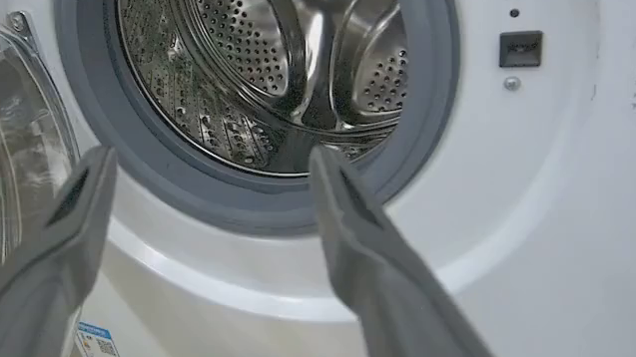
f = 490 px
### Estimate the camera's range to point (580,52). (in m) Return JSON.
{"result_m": 0.305}

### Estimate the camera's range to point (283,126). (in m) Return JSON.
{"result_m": 0.802}

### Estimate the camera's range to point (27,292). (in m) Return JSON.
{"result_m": 0.069}

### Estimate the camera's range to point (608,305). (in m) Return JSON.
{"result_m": 0.376}

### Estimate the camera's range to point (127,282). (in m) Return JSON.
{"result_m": 0.535}

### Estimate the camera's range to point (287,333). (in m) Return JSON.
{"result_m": 0.491}

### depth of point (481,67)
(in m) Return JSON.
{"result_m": 0.330}

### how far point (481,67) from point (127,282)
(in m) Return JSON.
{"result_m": 0.420}

